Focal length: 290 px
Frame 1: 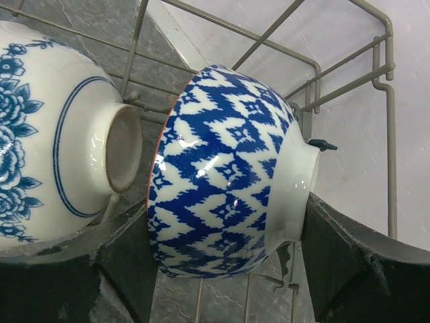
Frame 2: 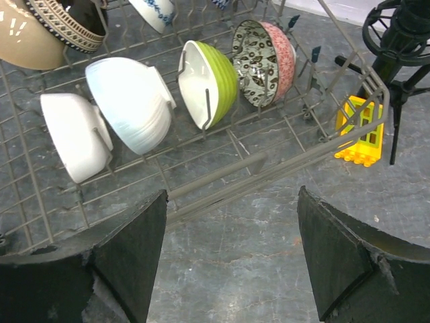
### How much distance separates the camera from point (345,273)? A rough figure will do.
approx. 82 millimetres

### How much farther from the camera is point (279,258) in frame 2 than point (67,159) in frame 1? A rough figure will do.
259 millimetres

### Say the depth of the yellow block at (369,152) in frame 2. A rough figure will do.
approx. 413 millimetres

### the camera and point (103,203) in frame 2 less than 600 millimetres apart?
yes

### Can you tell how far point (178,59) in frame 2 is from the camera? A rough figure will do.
approx. 501 millimetres

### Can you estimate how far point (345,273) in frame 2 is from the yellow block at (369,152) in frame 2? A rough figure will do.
approx. 385 millimetres

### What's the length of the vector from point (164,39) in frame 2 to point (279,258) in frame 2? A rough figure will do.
approx. 408 millimetres

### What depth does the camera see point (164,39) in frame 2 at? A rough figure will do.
approx. 517 millimetres

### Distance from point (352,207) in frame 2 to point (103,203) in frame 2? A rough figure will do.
approx. 357 millimetres

